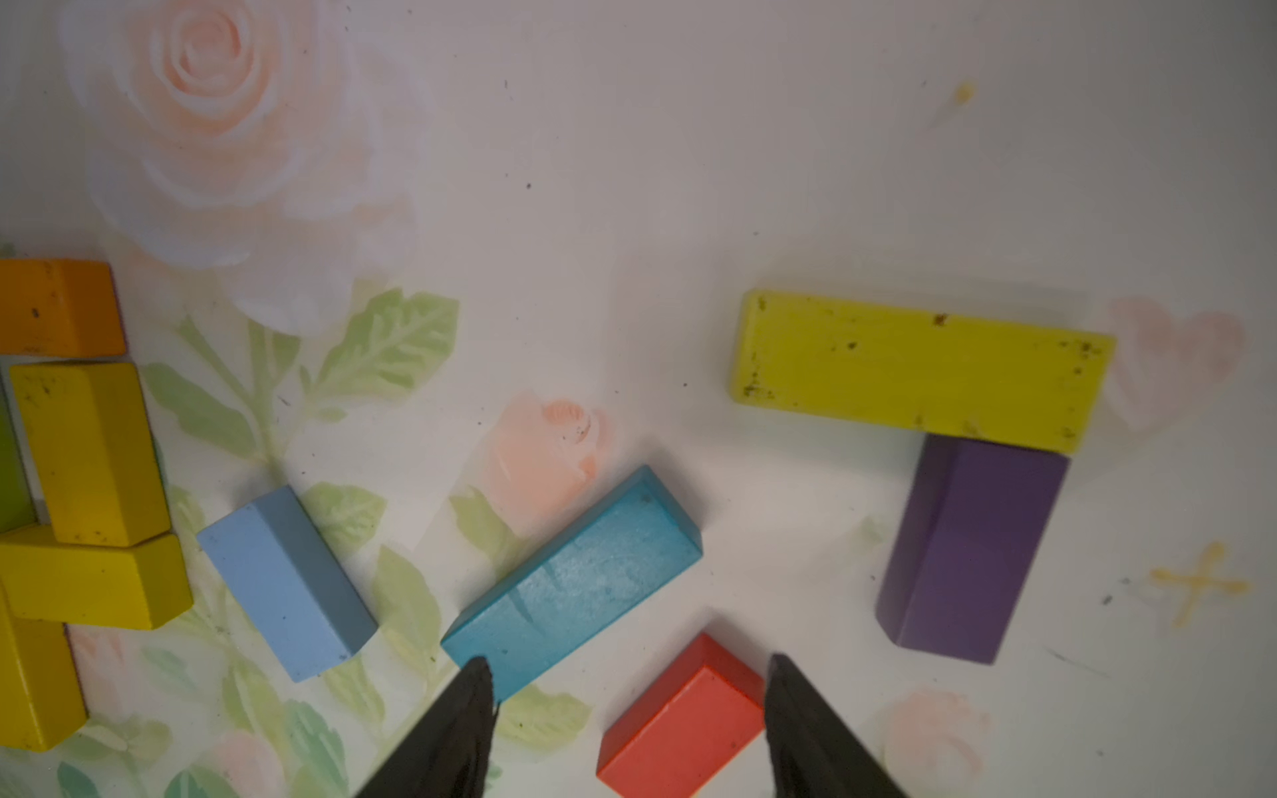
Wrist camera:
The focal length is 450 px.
### What size is the purple block seen at (968, 546) along its longest edge (m)?
About 0.061 m

### depth of the yellow-green block seen at (919, 369)
Give it in m.
About 0.117 m

